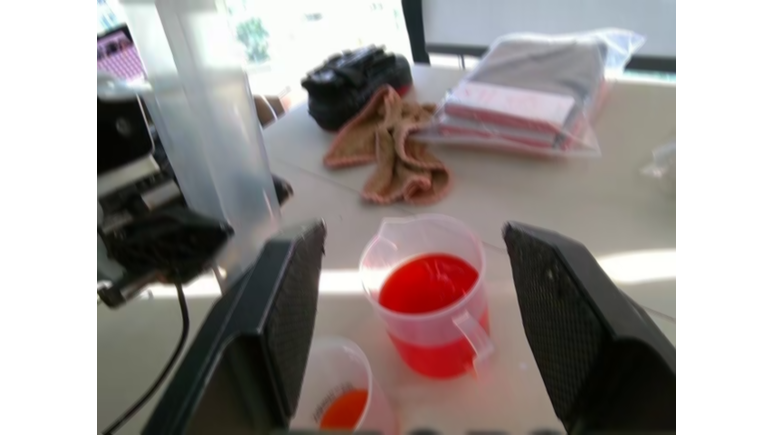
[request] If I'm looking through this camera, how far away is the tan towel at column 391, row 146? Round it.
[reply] 54 cm
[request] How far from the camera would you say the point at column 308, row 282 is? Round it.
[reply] 8 cm
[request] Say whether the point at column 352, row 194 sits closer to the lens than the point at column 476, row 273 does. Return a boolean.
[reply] false
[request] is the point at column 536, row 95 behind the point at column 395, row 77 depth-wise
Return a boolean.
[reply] false
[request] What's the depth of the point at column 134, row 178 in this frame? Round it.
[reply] 19 cm
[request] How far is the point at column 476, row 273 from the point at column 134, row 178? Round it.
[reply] 24 cm
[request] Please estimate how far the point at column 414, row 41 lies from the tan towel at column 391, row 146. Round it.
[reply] 71 cm
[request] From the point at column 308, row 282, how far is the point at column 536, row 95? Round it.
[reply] 48 cm
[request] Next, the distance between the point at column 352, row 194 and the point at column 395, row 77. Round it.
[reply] 29 cm
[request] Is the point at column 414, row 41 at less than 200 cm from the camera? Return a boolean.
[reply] true
